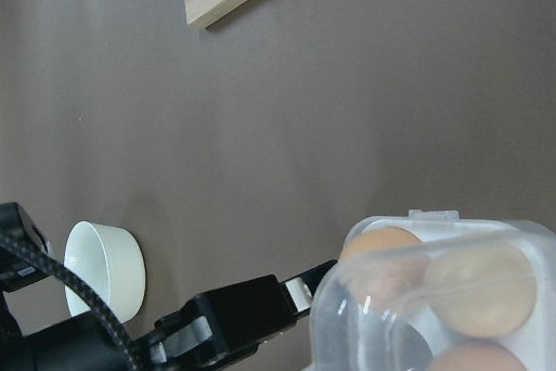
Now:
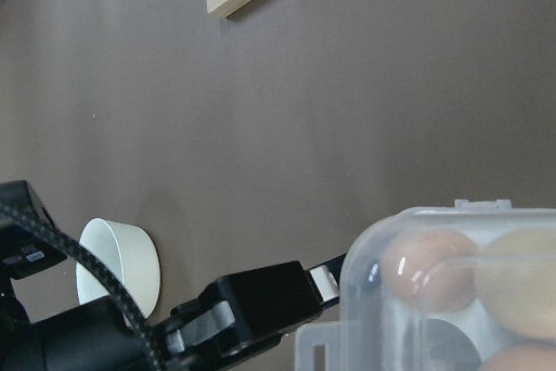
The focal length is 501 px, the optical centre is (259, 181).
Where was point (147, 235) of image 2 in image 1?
[133, 237]
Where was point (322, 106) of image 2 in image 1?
[295, 117]
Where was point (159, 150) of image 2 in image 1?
[143, 155]
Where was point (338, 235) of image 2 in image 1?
[311, 240]
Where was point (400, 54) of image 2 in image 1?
[365, 70]
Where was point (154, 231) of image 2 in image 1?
[139, 233]
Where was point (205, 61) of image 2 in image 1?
[186, 69]
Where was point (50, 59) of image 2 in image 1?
[36, 62]
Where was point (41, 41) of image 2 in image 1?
[27, 44]
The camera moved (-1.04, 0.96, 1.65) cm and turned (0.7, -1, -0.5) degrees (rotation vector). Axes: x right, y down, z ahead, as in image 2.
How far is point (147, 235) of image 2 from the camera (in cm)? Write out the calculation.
In image 1: (133, 237)
Lens distortion: small
Corrected for the turn = (133, 237) rotated by (-0.7, 1, 0.5) degrees = (142, 242)
Shift in y = 242 - 235 = 7 px, too small to triangulate
Estimated depth ~ 50.9 cm
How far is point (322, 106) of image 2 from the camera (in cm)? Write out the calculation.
In image 1: (295, 117)
Lens distortion: small
Corrected for the turn = (295, 117) rotated by (-0.7, 1, 0.5) degrees = (304, 123)
Shift in x = 304 - 322 = -18 px
Pixels from centre = 304 - 259 = 45 px
Depth = (focal length * move right - pixels from centre * move ahead) / shift = (501 * (-1.04) - 45 * 1.65) / (-18) = (-521.04 - 74.25) / (-18) = -595.29 / (-18) = 33.1 cm
